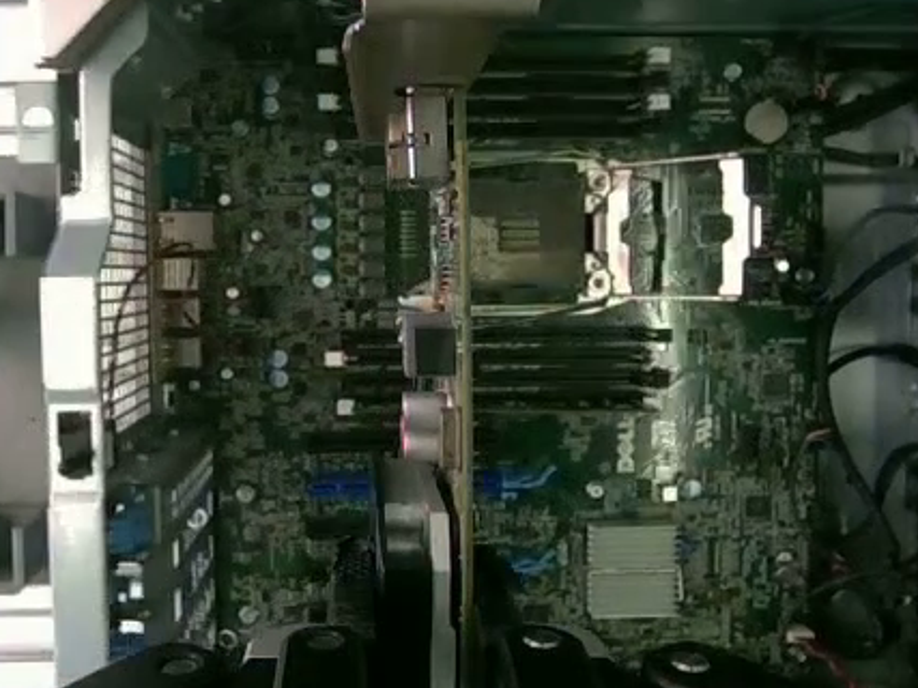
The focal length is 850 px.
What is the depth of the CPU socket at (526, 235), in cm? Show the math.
Real span ≈ 6.0 cm
Edges: (526, 164), (526, 295)
Span in pixels = 295 − 164 = 131 px
Depth = focal length × real span ÷ span in pixels = 850 × 6.0 ÷ 131 = 38.9 cm
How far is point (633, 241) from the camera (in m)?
0.386
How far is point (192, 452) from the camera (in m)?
0.349
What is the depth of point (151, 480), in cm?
29.4
